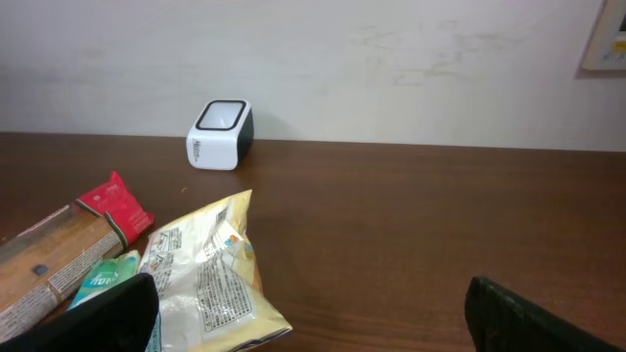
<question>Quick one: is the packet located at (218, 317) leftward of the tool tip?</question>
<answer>yes</answer>
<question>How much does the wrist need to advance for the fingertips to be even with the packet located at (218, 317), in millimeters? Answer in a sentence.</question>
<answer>Moving straight along its axis, the tool tip reaches the level of the packet located at (218, 317) after 92 millimeters.</answer>
